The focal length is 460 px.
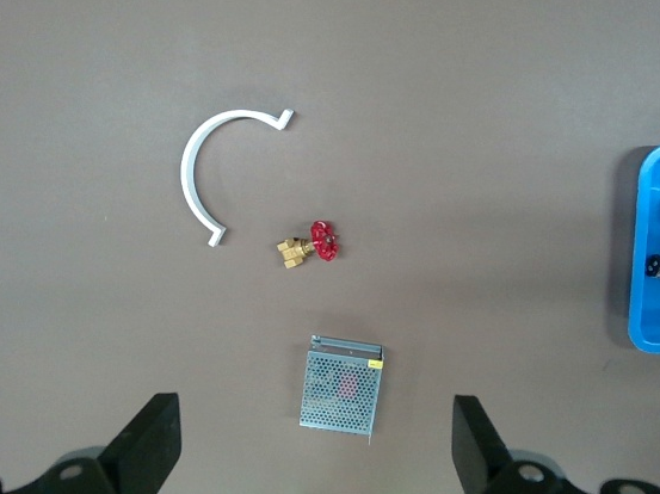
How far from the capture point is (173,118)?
0.597m

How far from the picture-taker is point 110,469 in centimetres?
11.6

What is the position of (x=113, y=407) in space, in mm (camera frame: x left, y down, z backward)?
(316, 235, -684)

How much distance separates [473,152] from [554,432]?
409mm

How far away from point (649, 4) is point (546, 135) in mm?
185

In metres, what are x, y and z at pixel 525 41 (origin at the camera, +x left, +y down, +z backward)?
(-0.235, -0.248, -0.545)

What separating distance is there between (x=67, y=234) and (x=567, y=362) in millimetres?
704

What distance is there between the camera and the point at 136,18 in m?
0.576

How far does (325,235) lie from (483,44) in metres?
0.300

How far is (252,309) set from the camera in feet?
2.095

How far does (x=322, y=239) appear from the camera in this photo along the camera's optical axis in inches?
22.27

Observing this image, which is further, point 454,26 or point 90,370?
point 90,370

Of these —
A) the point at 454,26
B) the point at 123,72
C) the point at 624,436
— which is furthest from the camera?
the point at 624,436

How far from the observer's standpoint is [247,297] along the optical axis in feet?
2.087

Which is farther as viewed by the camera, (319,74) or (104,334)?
(104,334)

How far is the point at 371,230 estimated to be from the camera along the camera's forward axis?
604 millimetres

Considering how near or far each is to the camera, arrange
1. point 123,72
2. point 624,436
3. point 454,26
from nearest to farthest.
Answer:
point 454,26
point 123,72
point 624,436

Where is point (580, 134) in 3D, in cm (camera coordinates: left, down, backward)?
(-31.1, -14.0, -56.0)

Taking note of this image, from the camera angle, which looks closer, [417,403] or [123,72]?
[123,72]

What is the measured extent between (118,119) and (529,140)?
1.717ft

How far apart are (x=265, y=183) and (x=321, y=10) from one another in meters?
0.222

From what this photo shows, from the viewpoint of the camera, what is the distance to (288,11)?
56.0cm

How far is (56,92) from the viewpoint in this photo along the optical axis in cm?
60.2
